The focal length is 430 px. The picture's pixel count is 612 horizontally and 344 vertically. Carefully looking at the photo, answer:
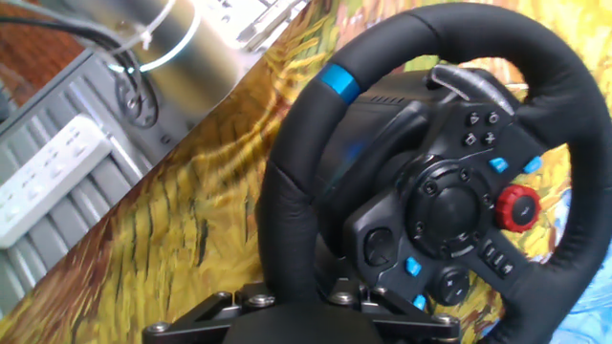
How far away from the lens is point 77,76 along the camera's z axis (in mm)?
651

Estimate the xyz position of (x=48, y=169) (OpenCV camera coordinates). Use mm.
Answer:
(-336, 2, 561)

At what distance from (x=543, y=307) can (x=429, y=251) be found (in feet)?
0.333

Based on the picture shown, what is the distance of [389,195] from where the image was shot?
0.886 feet

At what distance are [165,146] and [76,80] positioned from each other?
0.218 m

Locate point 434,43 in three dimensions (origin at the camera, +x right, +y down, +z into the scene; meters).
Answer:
(0.073, -0.072, 0.251)

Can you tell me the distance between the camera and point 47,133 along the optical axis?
0.622 meters

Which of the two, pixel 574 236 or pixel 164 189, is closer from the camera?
pixel 574 236

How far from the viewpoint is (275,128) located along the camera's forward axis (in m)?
0.526

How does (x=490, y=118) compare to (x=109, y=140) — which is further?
(x=109, y=140)

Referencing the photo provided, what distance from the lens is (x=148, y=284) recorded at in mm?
490

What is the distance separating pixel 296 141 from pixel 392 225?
0.294 ft

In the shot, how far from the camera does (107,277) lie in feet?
1.634

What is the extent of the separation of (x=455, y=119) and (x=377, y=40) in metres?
0.079

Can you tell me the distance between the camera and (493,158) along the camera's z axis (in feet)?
0.934

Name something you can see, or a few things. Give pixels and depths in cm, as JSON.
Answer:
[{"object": "steering wheel", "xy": [431, 182], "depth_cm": 26.8}, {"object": "painted yellow cloth", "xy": [191, 220], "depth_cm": 49.6}, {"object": "white power strip", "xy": [48, 182], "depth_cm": 55.3}]

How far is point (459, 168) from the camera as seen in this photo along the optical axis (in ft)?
0.898

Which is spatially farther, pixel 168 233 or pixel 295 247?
pixel 168 233
